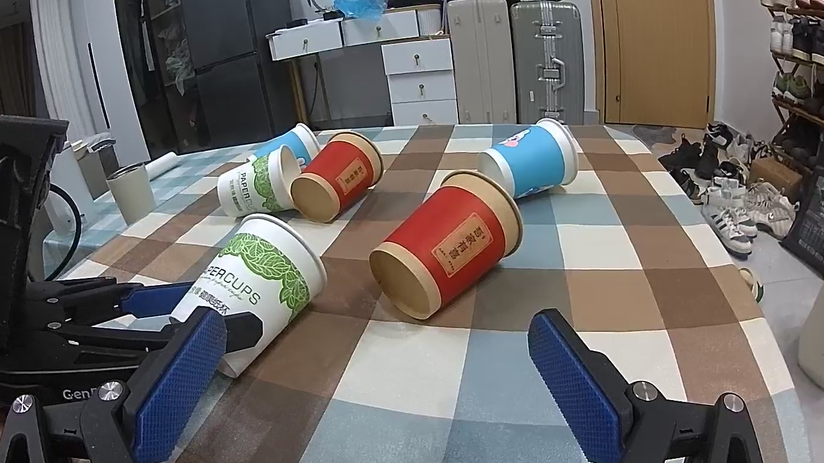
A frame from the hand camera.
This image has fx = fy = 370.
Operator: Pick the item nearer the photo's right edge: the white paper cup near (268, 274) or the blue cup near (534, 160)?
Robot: the blue cup
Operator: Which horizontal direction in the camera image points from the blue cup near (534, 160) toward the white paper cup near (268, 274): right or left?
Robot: left
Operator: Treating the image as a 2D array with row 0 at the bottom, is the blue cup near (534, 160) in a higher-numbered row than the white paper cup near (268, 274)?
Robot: yes
